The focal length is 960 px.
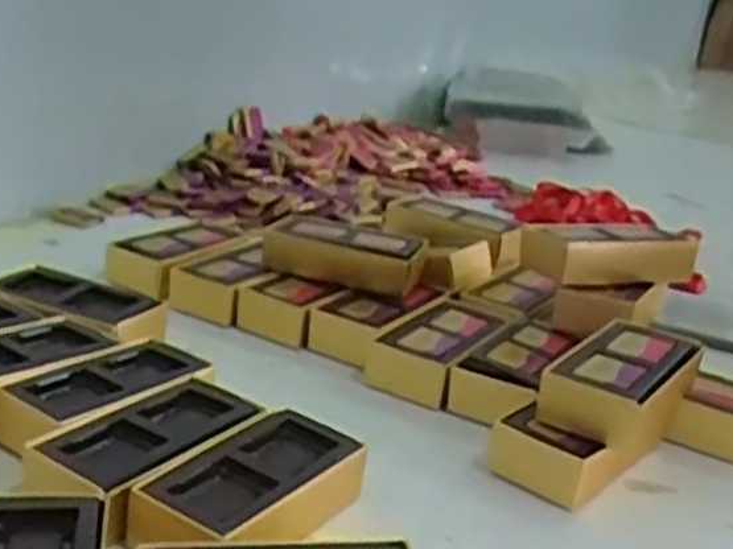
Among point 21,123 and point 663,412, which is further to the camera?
point 21,123

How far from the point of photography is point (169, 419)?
0.514 m

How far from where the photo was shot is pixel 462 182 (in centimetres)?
119.9

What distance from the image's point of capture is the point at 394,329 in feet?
2.087

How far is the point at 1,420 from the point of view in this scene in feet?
1.629

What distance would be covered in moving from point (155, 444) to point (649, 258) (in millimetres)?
372

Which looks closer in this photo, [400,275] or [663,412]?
[663,412]

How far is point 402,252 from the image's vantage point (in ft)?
2.360

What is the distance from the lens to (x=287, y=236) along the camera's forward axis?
0.720 meters

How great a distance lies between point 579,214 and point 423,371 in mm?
493

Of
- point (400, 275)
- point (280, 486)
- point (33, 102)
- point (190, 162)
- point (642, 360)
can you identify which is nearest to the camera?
point (280, 486)

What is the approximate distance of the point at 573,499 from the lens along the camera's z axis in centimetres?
51.1

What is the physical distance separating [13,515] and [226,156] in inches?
27.07

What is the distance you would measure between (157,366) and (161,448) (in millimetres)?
96

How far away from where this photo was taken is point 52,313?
600 mm

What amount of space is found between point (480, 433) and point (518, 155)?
3.187 feet

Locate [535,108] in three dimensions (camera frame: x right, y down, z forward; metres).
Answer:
(0.265, -0.260, 1.524)

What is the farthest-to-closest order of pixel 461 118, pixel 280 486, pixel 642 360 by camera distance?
pixel 461 118 → pixel 642 360 → pixel 280 486

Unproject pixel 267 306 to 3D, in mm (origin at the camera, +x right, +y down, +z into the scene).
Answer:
(-69, 23, 673)

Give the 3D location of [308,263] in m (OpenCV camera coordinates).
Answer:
(-0.043, -0.008, 0.718)

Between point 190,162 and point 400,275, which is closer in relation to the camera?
point 400,275

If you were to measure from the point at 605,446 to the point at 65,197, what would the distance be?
0.621 metres

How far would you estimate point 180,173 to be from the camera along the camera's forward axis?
3.361ft
